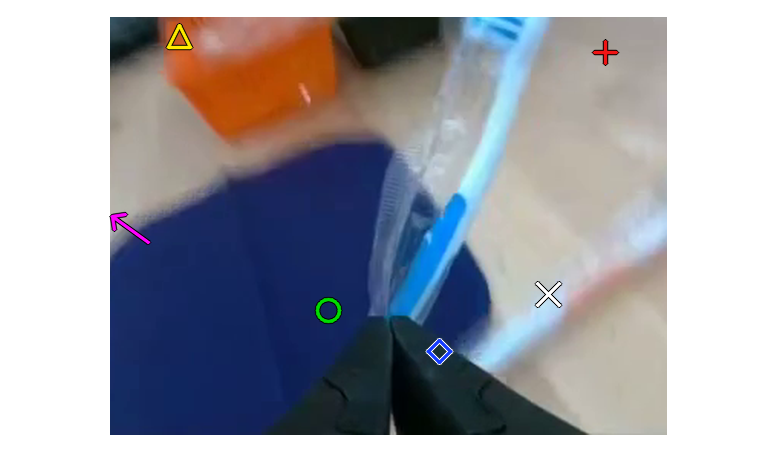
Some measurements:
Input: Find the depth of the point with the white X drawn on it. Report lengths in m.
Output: 0.198
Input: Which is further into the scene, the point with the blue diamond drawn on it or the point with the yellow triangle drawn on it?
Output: point with the yellow triangle drawn on it
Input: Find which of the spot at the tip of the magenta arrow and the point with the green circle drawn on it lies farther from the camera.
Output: spot at the tip of the magenta arrow
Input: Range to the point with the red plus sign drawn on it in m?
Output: 0.304
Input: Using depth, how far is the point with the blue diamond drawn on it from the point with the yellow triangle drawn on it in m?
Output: 0.365
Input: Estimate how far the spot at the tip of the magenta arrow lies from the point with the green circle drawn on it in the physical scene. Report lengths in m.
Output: 0.190
